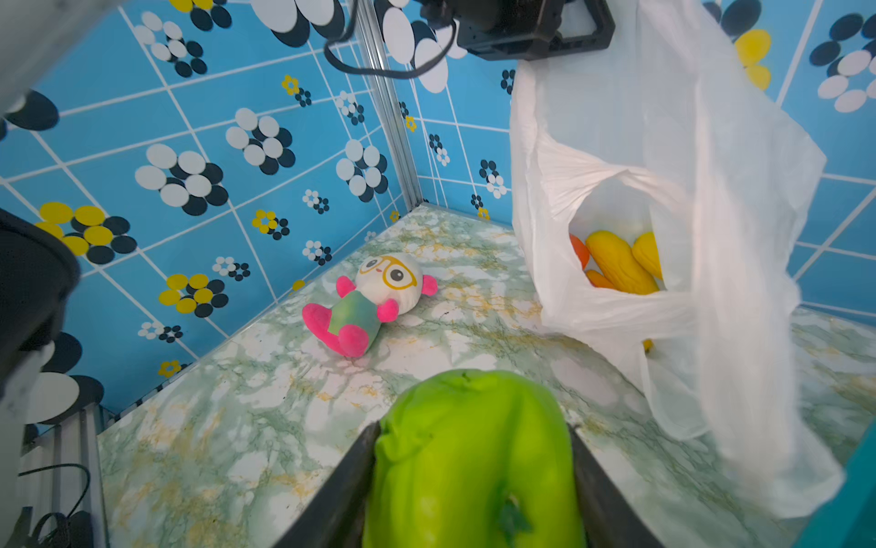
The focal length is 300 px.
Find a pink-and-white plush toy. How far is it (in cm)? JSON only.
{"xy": [374, 299], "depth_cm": 48.6}
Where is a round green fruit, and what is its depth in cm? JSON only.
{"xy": [474, 474], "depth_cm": 7.0}
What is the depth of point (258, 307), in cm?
66.1
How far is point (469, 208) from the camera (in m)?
0.780
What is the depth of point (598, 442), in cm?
33.4
